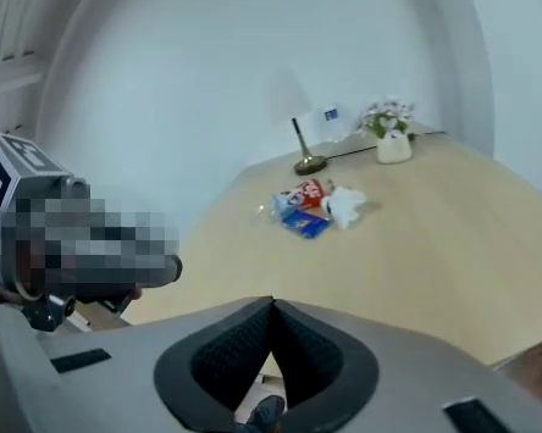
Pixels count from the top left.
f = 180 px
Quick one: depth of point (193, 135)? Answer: 42.8 inches.
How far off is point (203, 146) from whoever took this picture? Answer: 44.0 inches.
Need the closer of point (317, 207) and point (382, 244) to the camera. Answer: Point (382, 244).
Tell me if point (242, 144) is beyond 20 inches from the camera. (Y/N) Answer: Y.
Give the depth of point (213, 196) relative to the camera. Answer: 52.5 inches.
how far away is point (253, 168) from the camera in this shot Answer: 40.6 inches.
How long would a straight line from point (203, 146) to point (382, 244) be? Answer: 45.7 inches.
